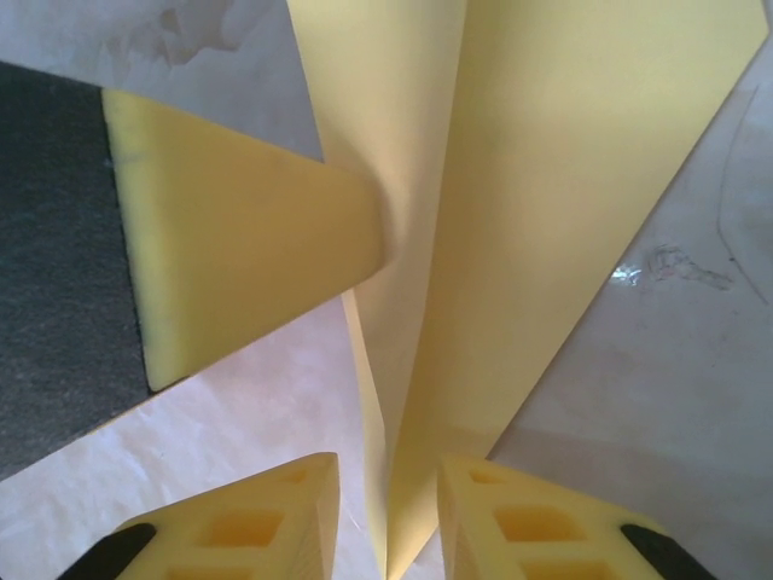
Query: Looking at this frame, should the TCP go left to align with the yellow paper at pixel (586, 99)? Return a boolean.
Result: false
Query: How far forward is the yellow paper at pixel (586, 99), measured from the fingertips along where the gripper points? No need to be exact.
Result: 3 centimeters
